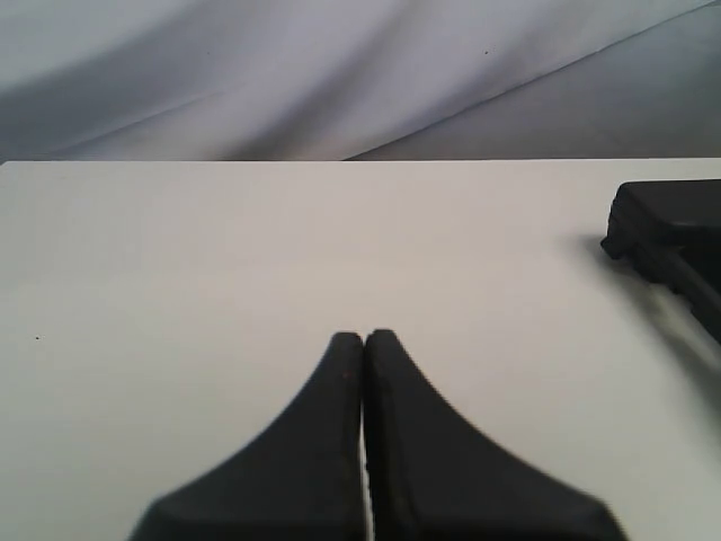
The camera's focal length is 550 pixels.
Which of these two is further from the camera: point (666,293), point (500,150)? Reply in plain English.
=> Probably point (500,150).
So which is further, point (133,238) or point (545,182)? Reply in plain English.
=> That's point (545,182).
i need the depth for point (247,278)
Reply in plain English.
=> About 47.5 centimeters.
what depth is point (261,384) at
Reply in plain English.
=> About 37.1 centimeters.
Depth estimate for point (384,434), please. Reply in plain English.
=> The depth is 7.8 centimeters.
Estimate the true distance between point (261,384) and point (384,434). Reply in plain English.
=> roughly 30.8 centimeters
